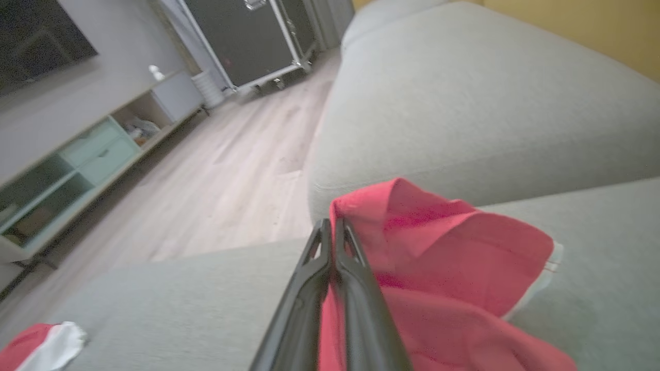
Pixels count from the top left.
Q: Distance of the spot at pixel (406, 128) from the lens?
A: 41.9 centimeters
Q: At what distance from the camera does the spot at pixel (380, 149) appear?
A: 41.2 centimeters
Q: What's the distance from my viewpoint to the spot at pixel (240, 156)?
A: 155.0 centimeters
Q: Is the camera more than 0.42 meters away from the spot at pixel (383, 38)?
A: yes
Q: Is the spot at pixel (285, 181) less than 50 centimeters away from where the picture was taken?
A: no
